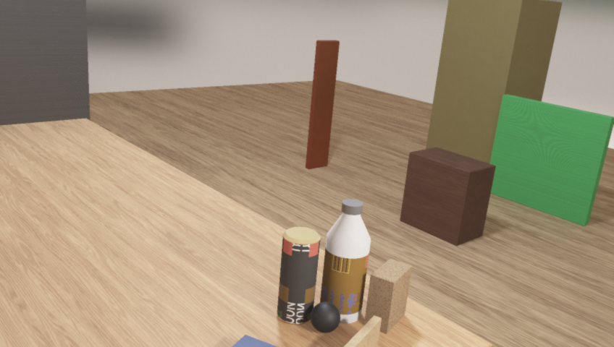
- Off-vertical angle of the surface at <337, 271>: 0°
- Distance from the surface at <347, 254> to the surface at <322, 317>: 9 centimeters
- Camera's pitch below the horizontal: 18°
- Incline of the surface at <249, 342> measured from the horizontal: 0°
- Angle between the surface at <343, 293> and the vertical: 0°
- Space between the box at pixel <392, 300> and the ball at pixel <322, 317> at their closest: 4 centimeters
